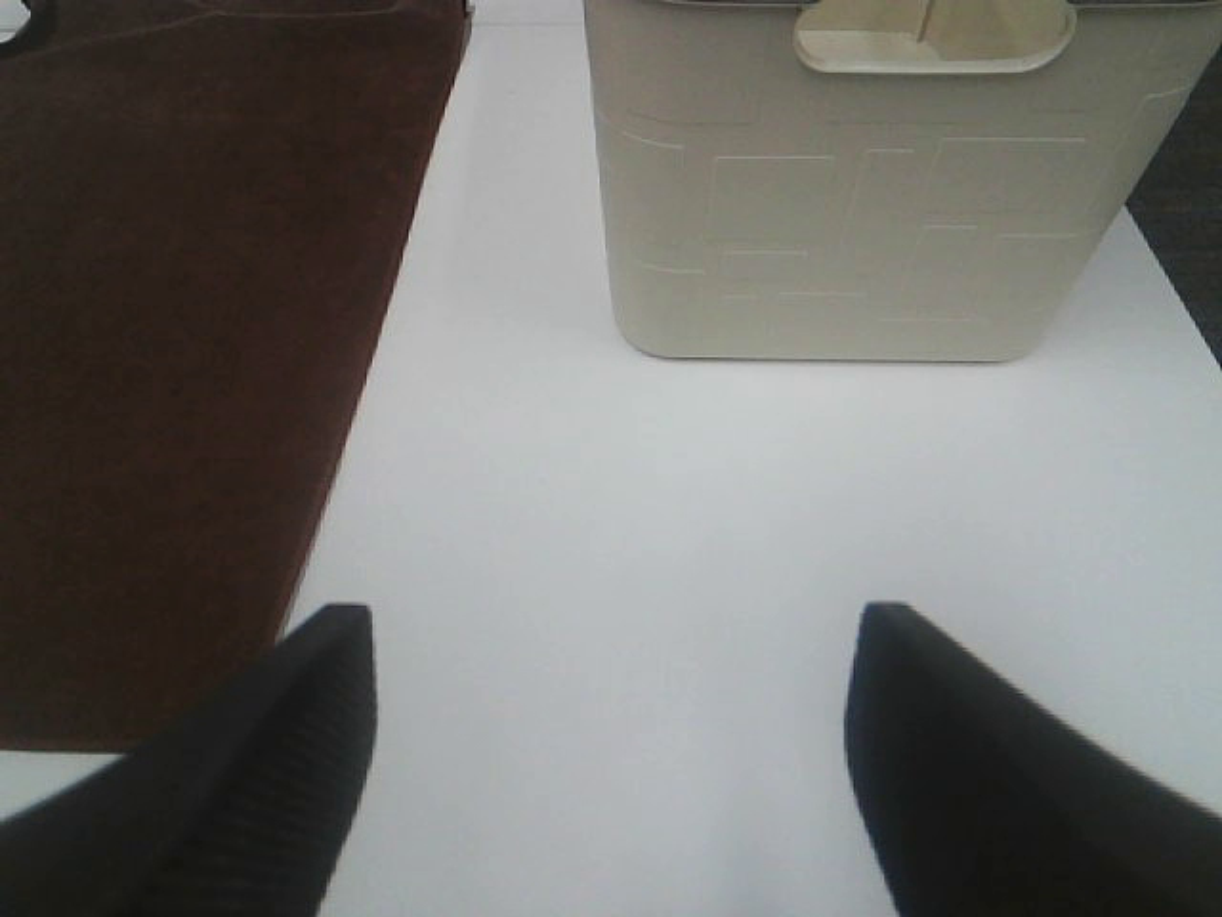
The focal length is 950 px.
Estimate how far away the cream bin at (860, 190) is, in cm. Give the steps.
Real size ≈ 21.0 cm
Opposite edges: (600, 181), (1137, 181)
Size in the image = 1137 - 600 = 537 px
Distance = focal length * real size / size in the image = 950 * 21.0 / 537 = 37.2 cm
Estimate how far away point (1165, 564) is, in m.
0.403
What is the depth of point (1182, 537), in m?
0.411
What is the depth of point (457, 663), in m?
0.375
